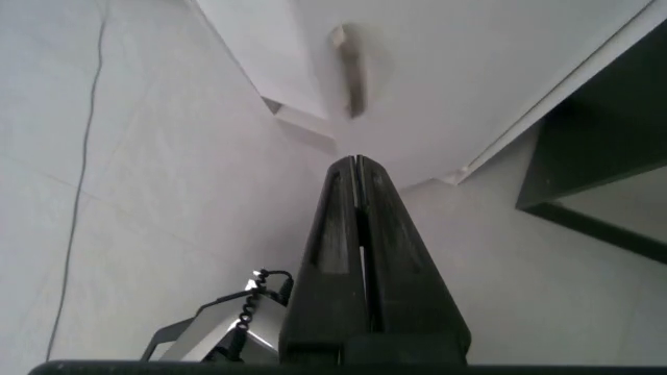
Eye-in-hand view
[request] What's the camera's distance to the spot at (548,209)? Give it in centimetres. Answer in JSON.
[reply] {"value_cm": 82.9}
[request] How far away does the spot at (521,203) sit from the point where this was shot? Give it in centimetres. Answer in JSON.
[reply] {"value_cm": 84.7}
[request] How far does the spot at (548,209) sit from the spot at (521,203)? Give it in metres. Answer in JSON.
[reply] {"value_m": 0.062}
